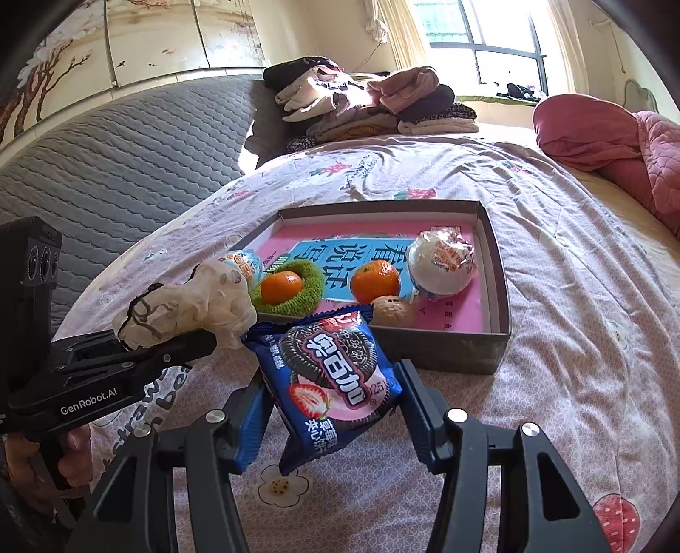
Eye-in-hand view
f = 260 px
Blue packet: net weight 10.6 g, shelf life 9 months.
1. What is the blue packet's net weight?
10.6 g
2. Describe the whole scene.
A shallow box with a pink and blue base sits on a patterned bedsheet, holding orange fruits, a green fuzzy item and a wrapped white ball. In front of it, black gripper jaws hold a blue snack packet, while a second gripper on the left, with a hand at its handle, holds a crumpled pale plastic bag. Behind are a pile of folded clothes, a grey quilted headboard, pink bedding and a bright window.
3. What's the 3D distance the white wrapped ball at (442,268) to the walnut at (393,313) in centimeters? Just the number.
4.7
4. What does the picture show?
A black gripper holds a blue cookie packet in front of a shallow box of small items on a bed.
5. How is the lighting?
Daylit, with a very bright window.
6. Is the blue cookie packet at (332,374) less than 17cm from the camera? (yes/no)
yes
